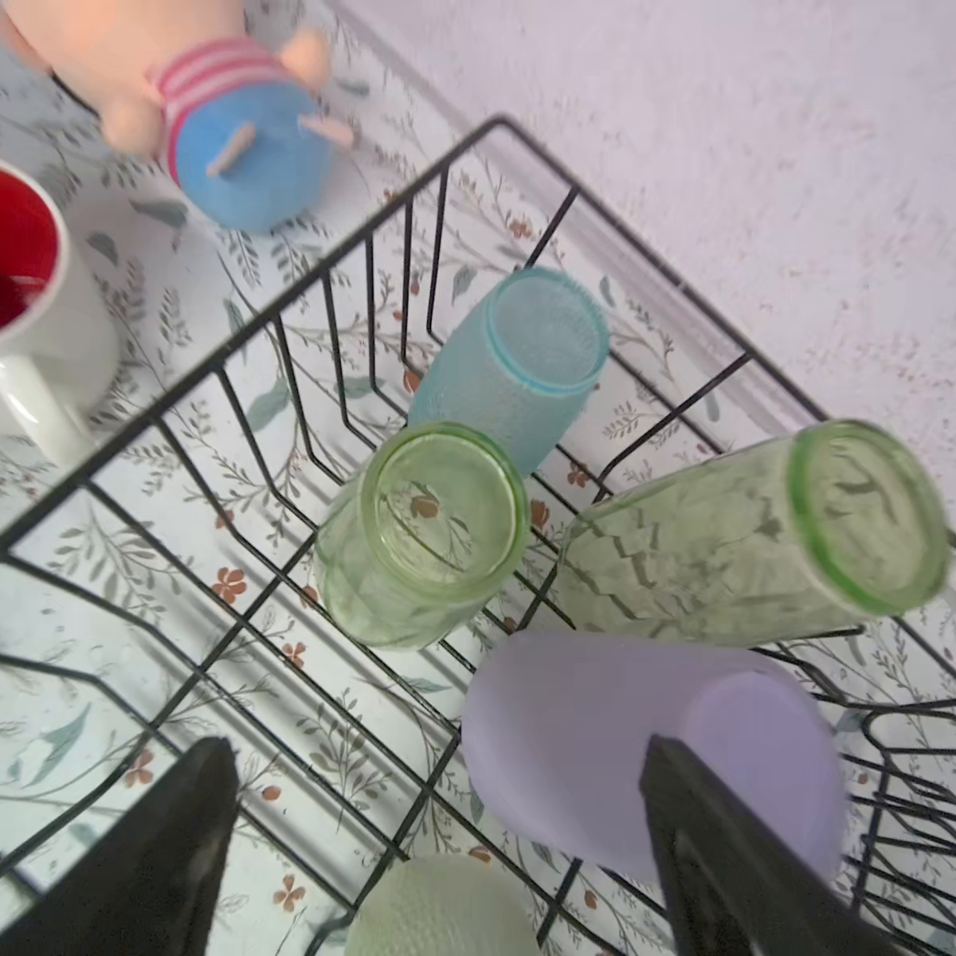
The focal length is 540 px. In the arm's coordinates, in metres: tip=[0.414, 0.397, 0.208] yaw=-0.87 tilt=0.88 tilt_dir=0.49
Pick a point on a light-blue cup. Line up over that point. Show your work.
Light-blue cup: pixel (518, 363)
Where the gripper would land: (340, 723)
Offset right in the image ≈ 0.047 m
Offset up in the image ≈ 0.121 m
Image right, in the arm's axes = (cos(yaw), sin(yaw)) = (cos(-0.87), sin(-0.87)) = (0.645, -0.764)
Image up, in the arm's axes = (-sin(yaw), cos(yaw)) = (0.764, 0.645)
Move = offset right × image right + offset up × image up = 0.047 × (0.645, -0.764) + 0.121 × (0.764, 0.645) = (0.123, 0.042) m
Target = tip + move = (0.414, 0.397) + (0.123, 0.042) = (0.537, 0.439) m
Distance to move = √(0.123² + 0.042²) = 0.130 m
Already lined up (within 0.02 m)? 0.130 ≥ 0.02, so no
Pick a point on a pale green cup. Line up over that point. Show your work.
Pale green cup: pixel (436, 909)
Where the gripper would land: (340, 723)
Offset right in the image ≈ 0.033 m
Offset up in the image ≈ -0.057 m
Image right, in the arm's axes = (cos(yaw), sin(yaw)) = (cos(-0.87), sin(-0.87)) = (0.645, -0.764)
Image up, in the arm's axes = (-sin(yaw), cos(yaw)) = (0.764, 0.645)
Move = offset right × image right + offset up × image up = 0.033 × (0.645, -0.764) + (-0.057) × (0.764, 0.645) = (-0.022, -0.062) m
Target = tip + move = (0.414, 0.397) + (-0.022, -0.062) = (0.392, 0.335) m
Distance to move = √((-0.022)² + (-0.062)²) = 0.066 m
Already lined up (within 0.02 m)? 0.066 ≥ 0.02, so no
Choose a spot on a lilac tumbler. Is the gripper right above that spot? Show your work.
Lilac tumbler: pixel (608, 737)
Where the gripper would land: (340, 723)
Offset right in the image ≈ 0.067 m
Offset up in the image ≈ 0.000 m
Image right, in the arm's axes = (cos(yaw), sin(yaw)) = (cos(-0.87), sin(-0.87)) = (0.645, -0.764)
Image up, in the arm's axes = (-sin(yaw), cos(yaw)) = (0.764, 0.645)
Move = offset right × image right + offset up × image up = 0.067 × (0.645, -0.764) + 0.000 × (0.764, 0.645) = (0.043, -0.051) m
Target = tip + move = (0.414, 0.397) + (0.043, -0.051) = (0.457, 0.346) m
Distance to move = √(0.043² + (-0.051)²) = 0.067 m
Lined up (within 0.02 m)? 0.067 ≥ 0.02, so no
